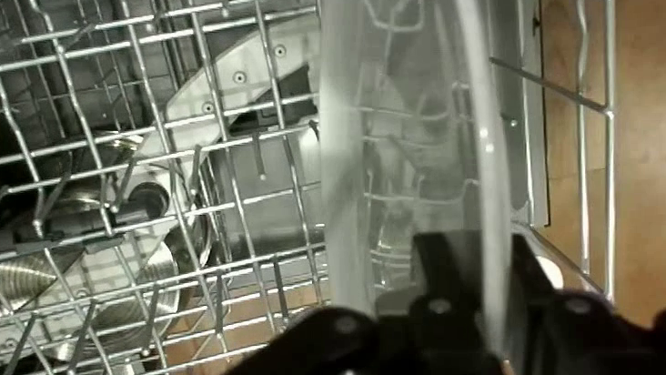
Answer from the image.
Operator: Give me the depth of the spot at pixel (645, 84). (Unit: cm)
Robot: It's 113.8 centimetres away.
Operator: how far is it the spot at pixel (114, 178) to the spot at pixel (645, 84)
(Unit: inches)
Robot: It's about 38.1 inches.
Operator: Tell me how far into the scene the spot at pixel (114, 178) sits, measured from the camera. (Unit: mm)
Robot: It's about 485 millimetres away.
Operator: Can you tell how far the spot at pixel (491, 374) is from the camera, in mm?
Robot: I'd estimate 97 millimetres.
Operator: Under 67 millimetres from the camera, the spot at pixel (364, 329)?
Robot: no
